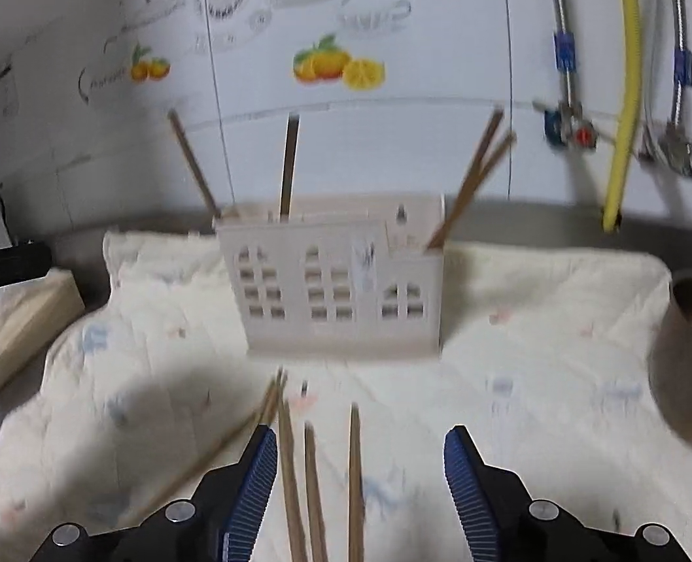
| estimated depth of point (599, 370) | 31.9 cm |
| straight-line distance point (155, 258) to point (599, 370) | 53.6 cm |
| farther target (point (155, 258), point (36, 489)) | point (155, 258) |
